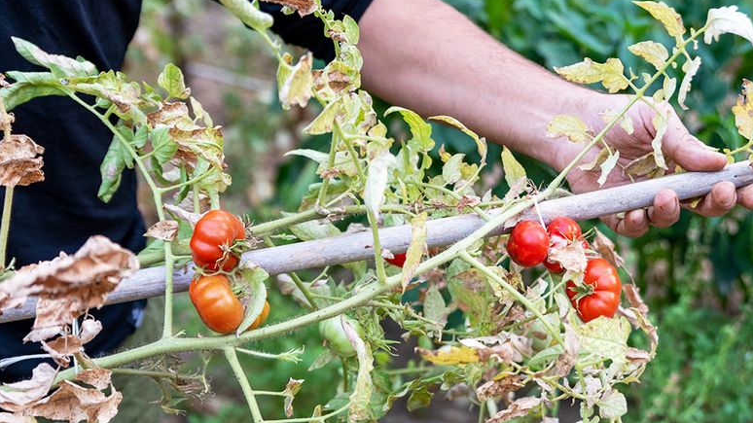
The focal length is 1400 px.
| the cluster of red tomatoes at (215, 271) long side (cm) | 8.8 |
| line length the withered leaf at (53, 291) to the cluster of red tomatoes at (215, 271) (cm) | 15.0 |
